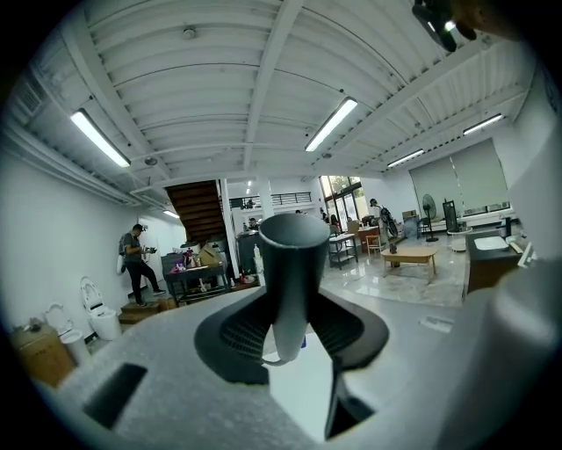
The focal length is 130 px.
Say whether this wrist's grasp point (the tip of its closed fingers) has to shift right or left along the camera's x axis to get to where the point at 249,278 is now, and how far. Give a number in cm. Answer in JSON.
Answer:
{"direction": "left", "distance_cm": 78.0}

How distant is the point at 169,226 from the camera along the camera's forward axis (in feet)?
14.52

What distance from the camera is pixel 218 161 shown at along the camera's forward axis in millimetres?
2478

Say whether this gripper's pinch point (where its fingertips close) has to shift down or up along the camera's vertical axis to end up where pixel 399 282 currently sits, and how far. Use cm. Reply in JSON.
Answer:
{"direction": "down", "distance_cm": 94.7}

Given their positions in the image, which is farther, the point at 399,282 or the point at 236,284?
the point at 236,284

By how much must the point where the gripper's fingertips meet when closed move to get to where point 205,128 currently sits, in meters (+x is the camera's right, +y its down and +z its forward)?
(-1.225, -1.478, 1.447)

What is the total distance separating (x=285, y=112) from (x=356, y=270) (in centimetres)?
343.9

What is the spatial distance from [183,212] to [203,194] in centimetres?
78.1

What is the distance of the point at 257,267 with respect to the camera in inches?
87.91

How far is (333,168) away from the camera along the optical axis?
12.661 ft

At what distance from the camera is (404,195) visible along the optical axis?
4334mm

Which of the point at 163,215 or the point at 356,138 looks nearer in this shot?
the point at 356,138

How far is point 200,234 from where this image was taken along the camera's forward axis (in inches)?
154.65

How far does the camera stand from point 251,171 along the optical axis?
2.89 metres

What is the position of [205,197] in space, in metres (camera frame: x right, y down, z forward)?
(-2.192, -0.713, 3.269)

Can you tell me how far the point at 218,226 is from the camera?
405.7 centimetres

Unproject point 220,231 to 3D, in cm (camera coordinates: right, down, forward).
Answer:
(-218.9, 27.9, 417.9)

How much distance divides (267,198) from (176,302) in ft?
8.84

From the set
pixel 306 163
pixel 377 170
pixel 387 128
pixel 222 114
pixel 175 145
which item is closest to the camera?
pixel 222 114

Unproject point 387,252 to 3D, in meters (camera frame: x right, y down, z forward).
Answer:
(1.897, 0.550, 2.089)

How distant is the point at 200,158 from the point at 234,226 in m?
2.19

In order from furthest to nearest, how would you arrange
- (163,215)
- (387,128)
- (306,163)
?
(163,215)
(306,163)
(387,128)

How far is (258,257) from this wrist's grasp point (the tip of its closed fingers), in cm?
260.4

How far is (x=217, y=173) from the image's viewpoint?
8.458 feet

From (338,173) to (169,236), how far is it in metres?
6.64

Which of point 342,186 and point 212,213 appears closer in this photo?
point 212,213

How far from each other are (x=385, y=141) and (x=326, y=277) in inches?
145.08
